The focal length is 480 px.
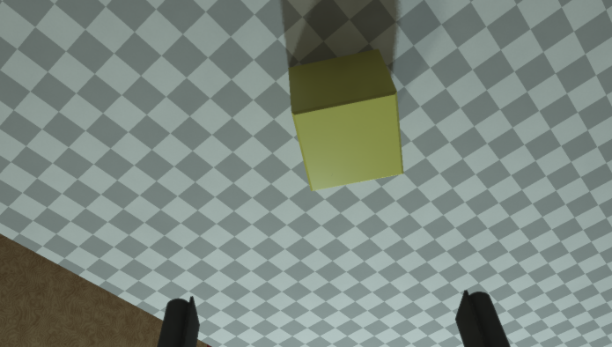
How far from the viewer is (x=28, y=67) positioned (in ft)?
0.695

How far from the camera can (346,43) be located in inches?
8.44

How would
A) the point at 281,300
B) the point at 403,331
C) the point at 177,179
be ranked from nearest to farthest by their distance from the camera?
1. the point at 177,179
2. the point at 281,300
3. the point at 403,331

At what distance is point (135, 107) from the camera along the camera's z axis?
0.745ft

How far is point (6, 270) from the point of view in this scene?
0.590 meters

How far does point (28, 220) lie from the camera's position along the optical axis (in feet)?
0.871

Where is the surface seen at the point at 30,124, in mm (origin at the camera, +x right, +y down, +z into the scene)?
(-132, -23, 229)

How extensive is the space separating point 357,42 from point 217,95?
0.069m

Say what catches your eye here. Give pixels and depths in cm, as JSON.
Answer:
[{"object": "block", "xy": [346, 120], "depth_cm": 19.0}]

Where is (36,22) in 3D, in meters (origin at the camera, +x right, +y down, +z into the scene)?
(-0.112, -0.063, 0.200)

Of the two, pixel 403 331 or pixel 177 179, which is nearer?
pixel 177 179

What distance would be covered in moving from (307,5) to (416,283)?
7.82 inches

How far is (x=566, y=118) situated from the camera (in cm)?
24.6

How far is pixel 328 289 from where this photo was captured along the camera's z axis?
1.042 feet

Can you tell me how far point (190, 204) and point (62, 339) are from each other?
45.3cm

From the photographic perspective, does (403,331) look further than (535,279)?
Yes

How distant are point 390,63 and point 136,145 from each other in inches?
5.12

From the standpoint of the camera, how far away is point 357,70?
0.667ft
